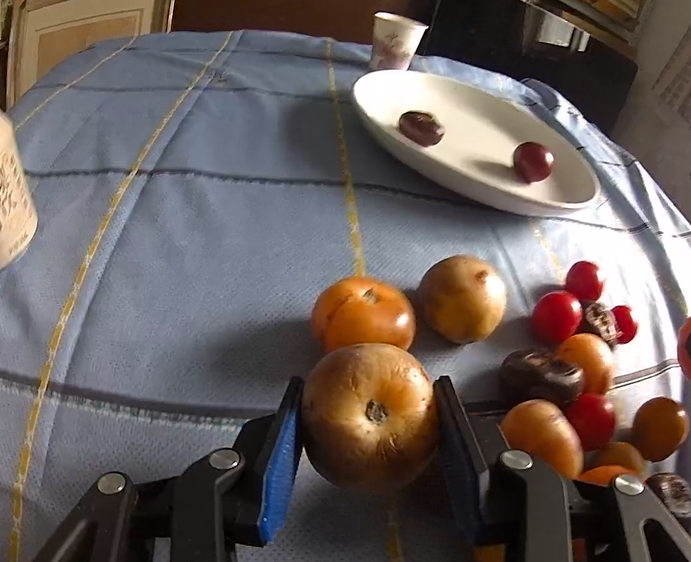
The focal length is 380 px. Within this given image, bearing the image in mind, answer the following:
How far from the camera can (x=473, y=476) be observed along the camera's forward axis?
72mm

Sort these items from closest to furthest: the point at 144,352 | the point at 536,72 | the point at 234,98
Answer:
the point at 144,352 → the point at 234,98 → the point at 536,72

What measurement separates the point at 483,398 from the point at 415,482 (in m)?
0.059

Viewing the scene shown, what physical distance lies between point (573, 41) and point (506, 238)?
1.415m

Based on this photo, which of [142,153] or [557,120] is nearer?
[142,153]

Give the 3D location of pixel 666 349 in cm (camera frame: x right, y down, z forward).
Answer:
(26.0, 5.4, 22.8)

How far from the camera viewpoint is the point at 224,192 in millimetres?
240

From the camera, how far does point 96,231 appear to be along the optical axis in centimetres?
19.8

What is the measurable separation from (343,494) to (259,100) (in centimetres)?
34.7

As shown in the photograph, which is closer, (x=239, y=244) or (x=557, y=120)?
(x=239, y=244)

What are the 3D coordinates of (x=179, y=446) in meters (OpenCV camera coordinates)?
(-0.068, 0.066, 0.134)

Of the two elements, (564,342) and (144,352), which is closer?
(144,352)

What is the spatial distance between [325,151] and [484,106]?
0.249 meters

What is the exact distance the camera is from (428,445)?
0.099 metres

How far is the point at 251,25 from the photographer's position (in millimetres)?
1051

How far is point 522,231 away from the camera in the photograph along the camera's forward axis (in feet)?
0.930

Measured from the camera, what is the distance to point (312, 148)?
0.296m

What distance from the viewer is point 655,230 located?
0.361m

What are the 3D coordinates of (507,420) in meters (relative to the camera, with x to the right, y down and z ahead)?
(0.067, 0.058, 0.142)

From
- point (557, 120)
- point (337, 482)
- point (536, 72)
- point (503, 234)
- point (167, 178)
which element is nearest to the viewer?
point (337, 482)

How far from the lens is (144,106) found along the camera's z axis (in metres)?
0.306

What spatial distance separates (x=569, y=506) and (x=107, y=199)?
279 mm

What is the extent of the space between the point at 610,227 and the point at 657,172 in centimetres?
143.1
